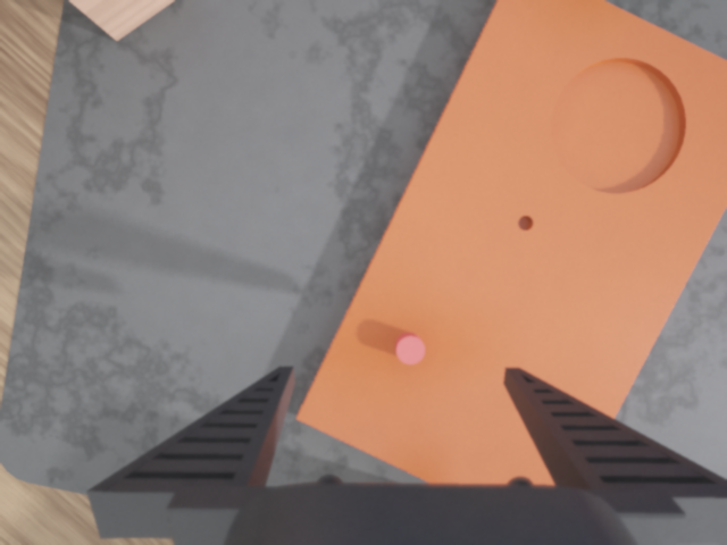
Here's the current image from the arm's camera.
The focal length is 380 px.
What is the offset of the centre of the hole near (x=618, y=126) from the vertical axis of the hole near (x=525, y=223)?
5.1 cm

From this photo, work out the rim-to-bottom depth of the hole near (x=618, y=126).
0.3 cm

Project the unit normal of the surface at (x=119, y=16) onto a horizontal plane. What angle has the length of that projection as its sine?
90°

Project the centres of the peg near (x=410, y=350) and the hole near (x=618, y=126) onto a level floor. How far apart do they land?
11.9 cm

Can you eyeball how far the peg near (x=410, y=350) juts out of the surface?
0.7 cm

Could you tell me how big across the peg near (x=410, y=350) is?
1.1 cm

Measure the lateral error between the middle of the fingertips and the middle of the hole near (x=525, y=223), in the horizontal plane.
7.4 cm

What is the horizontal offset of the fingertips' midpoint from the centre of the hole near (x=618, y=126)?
12.5 cm

